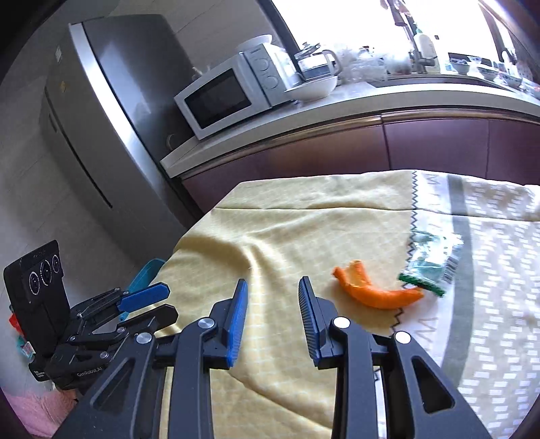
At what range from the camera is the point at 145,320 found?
0.129 metres

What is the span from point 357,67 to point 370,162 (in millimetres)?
548

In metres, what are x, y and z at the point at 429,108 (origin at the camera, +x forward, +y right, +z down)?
(0.319, 0.376, -0.299)

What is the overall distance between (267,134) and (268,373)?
53.1cm

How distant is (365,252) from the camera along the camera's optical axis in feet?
0.654

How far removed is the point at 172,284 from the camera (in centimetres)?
29.5

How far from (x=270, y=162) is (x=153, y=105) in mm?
601

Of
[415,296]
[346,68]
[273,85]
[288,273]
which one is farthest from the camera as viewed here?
[346,68]

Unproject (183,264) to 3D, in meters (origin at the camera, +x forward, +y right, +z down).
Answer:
(0.320, -0.145, 0.050)

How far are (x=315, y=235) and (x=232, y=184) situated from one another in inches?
19.58

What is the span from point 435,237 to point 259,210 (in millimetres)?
258

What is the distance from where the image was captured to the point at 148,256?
1.157 meters

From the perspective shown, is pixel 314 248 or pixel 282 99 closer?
pixel 314 248

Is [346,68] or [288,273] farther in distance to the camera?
[346,68]

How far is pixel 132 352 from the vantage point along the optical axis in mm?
55

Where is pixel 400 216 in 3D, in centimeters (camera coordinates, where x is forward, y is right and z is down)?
(20.6, 14.8, -2.0)

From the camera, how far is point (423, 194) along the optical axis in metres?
0.204

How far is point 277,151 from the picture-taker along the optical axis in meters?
0.544

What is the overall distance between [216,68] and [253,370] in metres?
0.829

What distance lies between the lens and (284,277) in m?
0.220

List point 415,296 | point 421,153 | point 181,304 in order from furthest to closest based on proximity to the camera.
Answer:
point 421,153 → point 181,304 → point 415,296

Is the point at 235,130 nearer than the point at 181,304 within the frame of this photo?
No

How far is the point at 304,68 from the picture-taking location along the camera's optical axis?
0.724 metres
